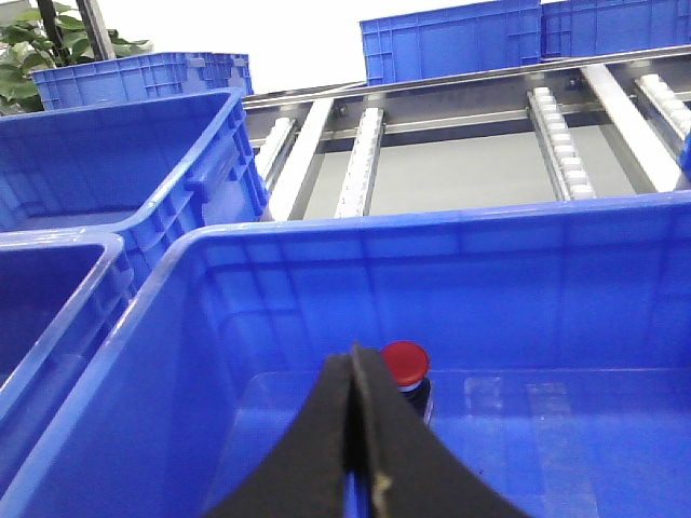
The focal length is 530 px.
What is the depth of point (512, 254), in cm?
37.7
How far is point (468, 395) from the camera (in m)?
0.440
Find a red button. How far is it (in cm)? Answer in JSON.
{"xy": [406, 358], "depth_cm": 38.5}
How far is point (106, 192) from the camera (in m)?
0.812
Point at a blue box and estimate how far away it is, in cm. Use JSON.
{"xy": [488, 35], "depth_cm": 130.0}
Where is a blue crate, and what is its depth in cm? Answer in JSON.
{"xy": [162, 75], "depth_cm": 145.5}
